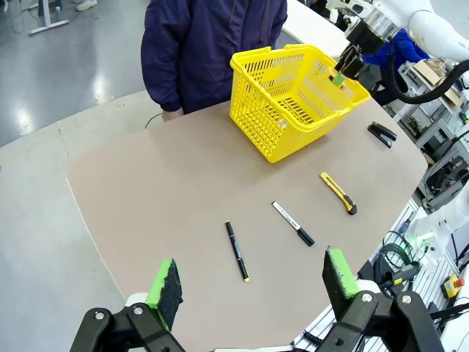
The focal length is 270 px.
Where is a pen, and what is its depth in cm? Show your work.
Location: (300, 231)
Opposite edges: (273, 202), (312, 244)
Size in pixels = √((312 − 273)² + (244 − 202)²) = 57 px
Real size ≈ 13.8 cm
Depth = focal length × real size ÷ size in pixels = 270 × 13.8 ÷ 57 = 65.4 cm
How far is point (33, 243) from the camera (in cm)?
113.1
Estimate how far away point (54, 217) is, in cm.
124.8
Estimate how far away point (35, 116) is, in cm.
153.7
